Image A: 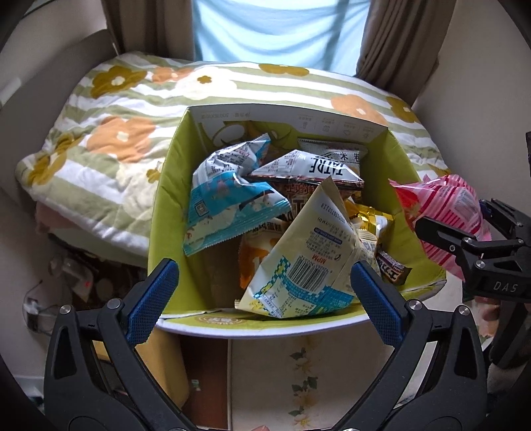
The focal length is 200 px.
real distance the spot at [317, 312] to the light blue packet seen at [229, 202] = 12.4 centimeters
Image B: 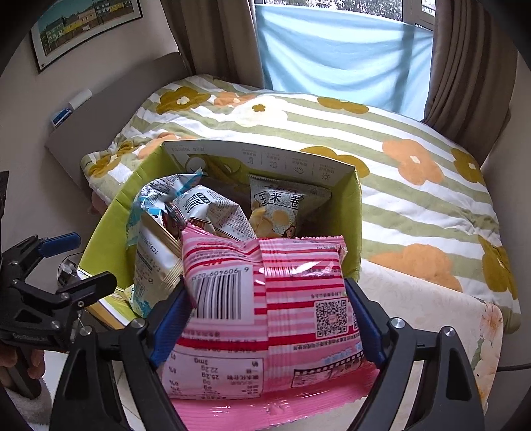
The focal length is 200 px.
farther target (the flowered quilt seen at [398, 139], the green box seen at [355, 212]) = The flowered quilt
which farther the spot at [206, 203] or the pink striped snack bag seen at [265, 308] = The spot at [206, 203]
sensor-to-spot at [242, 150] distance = 26.3 centimeters
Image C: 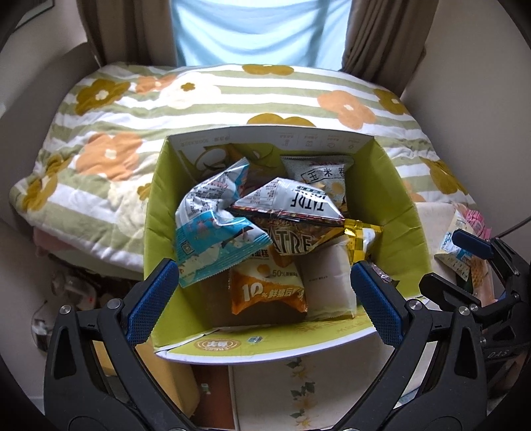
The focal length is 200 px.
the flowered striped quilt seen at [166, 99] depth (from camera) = 73.0 centimeters
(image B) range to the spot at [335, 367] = 8.0 centimeters
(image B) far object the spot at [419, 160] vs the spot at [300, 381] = The spot at [419, 160]
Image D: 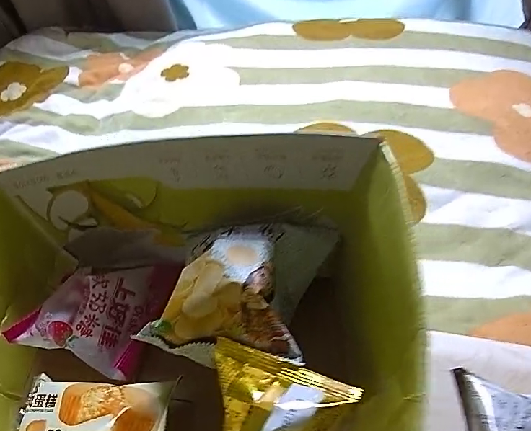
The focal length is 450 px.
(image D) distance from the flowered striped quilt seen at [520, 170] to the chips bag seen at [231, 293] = 60.6 centimeters
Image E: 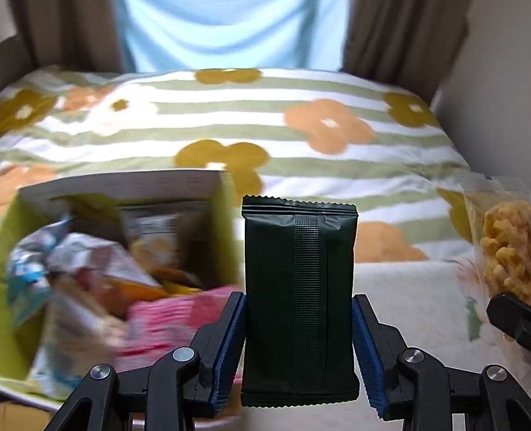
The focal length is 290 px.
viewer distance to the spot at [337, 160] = 79.7 centimeters
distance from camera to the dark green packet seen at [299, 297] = 11.3 centimeters
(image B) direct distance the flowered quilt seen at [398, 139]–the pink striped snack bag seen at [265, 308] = 92.3 centimeters
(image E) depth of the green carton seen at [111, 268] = 25.6 centimeters
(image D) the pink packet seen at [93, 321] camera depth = 29.7 centimeters
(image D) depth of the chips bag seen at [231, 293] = 24.6 centimeters
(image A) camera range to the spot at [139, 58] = 78.2 centimeters
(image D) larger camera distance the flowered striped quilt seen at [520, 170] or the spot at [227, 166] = The flowered striped quilt seen at [520, 170]
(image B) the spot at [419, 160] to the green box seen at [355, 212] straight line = 73.6 centimeters
